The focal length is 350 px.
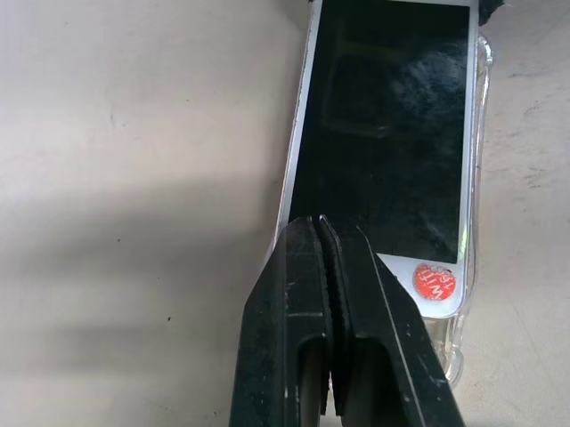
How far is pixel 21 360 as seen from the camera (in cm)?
10.3

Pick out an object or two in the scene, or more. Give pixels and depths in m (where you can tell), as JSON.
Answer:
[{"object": "red round sticker", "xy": [434, 282], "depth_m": 0.096}, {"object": "clear plastic phone case", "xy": [482, 133]}]

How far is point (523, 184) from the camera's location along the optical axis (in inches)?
4.35

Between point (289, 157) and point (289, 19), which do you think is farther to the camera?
point (289, 19)

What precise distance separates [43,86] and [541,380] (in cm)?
19.5

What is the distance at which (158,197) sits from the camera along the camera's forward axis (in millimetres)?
117

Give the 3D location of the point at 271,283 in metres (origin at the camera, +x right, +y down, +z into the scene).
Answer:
(-0.003, 0.013, 0.068)

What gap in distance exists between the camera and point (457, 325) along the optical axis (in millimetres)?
99

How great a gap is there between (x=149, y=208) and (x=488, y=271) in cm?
10.8

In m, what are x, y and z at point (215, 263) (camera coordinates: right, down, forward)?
(-0.021, 0.015, 0.108)

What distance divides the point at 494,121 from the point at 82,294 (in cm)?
14.5

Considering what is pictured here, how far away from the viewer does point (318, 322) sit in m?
0.058

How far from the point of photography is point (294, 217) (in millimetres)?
107

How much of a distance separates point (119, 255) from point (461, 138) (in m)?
0.113

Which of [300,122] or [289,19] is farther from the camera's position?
[289,19]

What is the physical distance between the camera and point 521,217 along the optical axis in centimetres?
10.8

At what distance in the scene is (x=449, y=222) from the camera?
0.329ft

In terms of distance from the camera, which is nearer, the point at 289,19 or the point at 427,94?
the point at 427,94
